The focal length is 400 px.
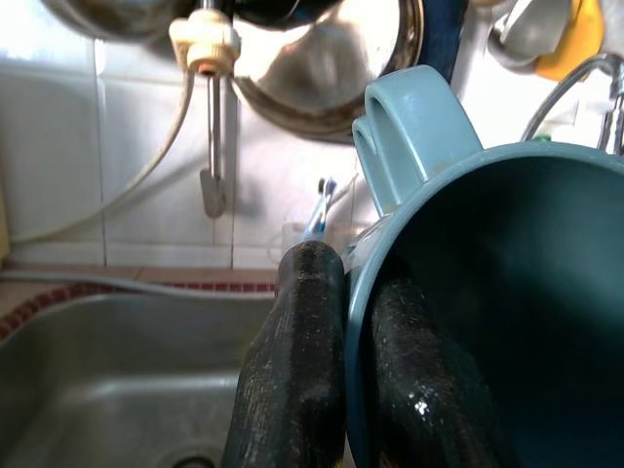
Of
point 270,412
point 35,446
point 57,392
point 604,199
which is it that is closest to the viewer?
point 270,412

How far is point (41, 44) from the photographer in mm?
511

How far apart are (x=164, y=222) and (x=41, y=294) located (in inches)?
7.10

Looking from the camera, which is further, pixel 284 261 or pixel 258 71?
pixel 258 71

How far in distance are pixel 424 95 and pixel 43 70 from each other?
60.5 centimetres

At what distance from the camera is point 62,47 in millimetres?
515

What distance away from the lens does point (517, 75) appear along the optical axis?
62.2 cm

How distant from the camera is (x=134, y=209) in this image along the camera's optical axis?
578 millimetres

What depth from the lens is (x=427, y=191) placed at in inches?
2.51

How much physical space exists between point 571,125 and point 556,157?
740 mm

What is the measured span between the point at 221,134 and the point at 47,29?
250mm

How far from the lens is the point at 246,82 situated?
52.1 cm

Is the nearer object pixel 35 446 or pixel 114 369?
pixel 35 446

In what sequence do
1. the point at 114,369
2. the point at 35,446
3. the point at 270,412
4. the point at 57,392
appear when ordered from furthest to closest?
1. the point at 114,369
2. the point at 57,392
3. the point at 35,446
4. the point at 270,412

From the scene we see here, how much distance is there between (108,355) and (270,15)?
0.489 metres

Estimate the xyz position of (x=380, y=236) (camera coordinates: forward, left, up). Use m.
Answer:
(0.064, -0.011, -0.001)

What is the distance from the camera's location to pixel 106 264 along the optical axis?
591 mm

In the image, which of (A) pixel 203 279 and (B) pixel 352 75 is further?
(A) pixel 203 279

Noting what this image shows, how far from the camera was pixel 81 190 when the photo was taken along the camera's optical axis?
558 mm

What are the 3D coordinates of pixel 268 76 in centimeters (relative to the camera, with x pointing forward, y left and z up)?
(51.1, 5.7, 20.2)

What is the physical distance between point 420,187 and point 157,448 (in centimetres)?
52.7

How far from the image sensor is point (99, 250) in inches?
23.00

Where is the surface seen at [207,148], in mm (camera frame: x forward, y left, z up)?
(572, 153, 121)
